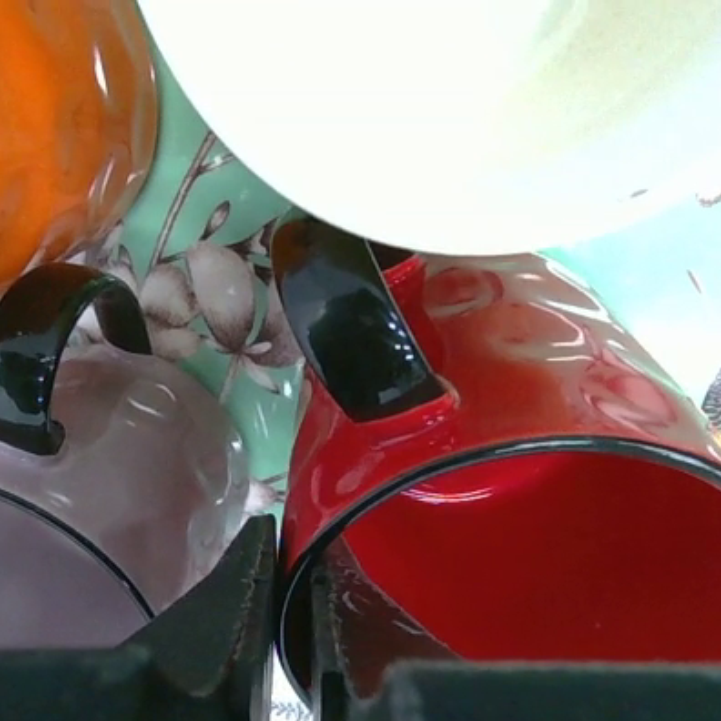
To place the mug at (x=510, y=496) at the black handle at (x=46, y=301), which direction across the image would it travel, left or right?
left
For the mug to reach the black handle, which vertical direction in the image does it need to move?
up
